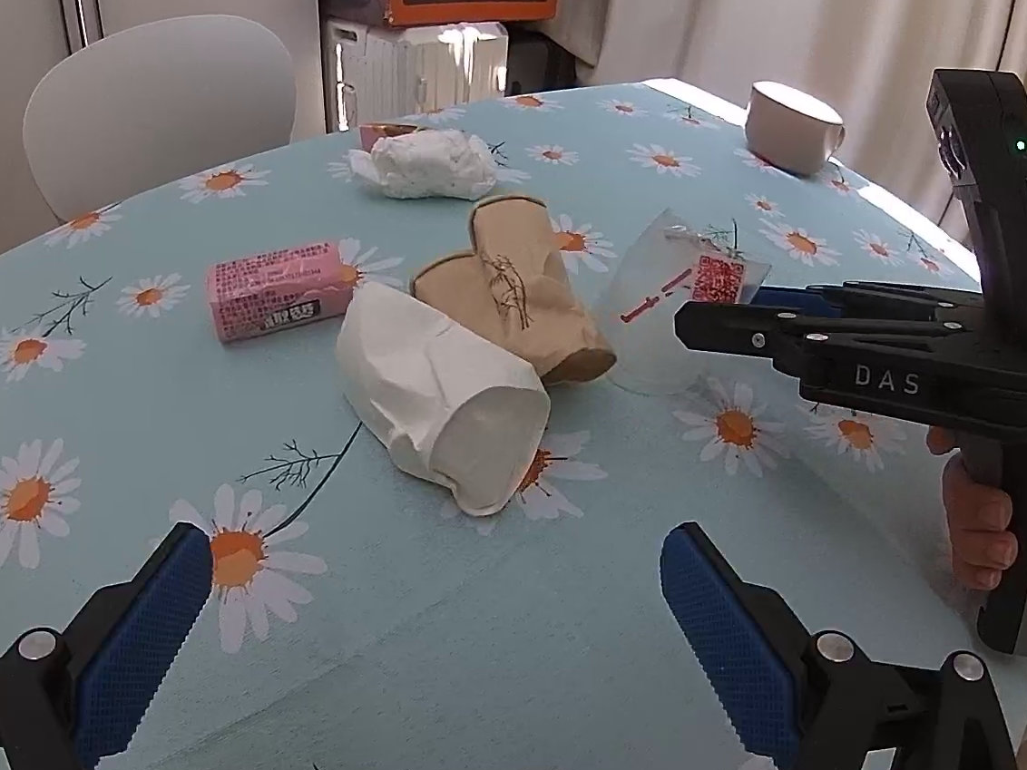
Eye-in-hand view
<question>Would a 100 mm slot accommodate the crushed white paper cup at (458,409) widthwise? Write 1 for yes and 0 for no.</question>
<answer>1</answer>
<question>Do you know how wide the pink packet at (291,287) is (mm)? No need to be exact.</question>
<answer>35</answer>
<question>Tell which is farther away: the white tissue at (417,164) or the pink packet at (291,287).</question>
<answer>white tissue</answer>
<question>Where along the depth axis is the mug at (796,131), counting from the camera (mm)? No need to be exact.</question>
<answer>398</answer>
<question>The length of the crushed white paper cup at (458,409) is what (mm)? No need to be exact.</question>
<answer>81</answer>
